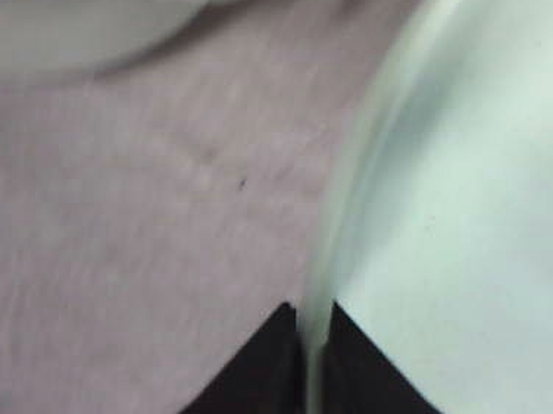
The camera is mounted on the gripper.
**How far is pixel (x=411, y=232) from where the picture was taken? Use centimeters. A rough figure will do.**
14 cm

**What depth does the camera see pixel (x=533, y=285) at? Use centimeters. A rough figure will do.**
16 cm

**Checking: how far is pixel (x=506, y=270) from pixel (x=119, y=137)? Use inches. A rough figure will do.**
10 in

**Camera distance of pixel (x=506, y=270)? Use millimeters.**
152 mm

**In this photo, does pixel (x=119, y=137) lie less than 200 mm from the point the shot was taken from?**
No

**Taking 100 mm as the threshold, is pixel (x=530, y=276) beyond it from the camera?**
Yes

